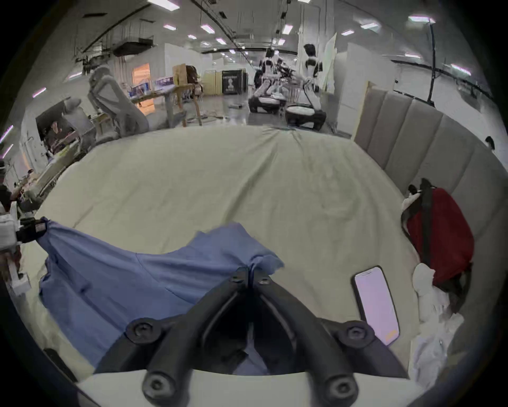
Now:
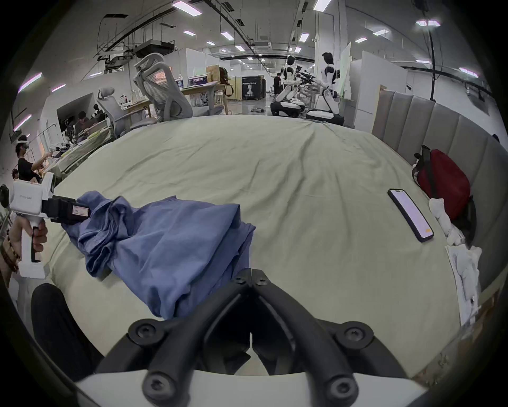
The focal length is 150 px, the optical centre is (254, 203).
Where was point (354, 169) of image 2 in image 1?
[307, 238]
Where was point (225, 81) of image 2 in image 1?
[194, 80]
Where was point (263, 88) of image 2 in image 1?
[245, 82]
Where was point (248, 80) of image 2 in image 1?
[229, 74]
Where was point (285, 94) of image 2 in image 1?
[264, 88]
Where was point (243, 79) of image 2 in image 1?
[224, 73]
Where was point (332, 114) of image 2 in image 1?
[312, 110]
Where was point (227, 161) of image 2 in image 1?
[137, 236]
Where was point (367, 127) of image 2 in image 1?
[351, 126]
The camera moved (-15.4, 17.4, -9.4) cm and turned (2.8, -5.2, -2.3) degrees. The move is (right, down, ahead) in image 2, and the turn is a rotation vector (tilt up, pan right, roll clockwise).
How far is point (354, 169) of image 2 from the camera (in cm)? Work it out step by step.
Same point in image 1: (307, 238)
Lens distortion: too large to triangulate
Depth ≈ 34.6 cm
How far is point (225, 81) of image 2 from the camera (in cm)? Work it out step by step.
Same point in image 1: (194, 80)
Lens distortion: too large to triangulate
Depth ≈ 150.1 cm
